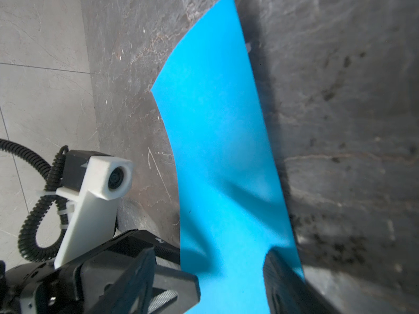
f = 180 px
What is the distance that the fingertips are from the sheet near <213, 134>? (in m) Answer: 0.067
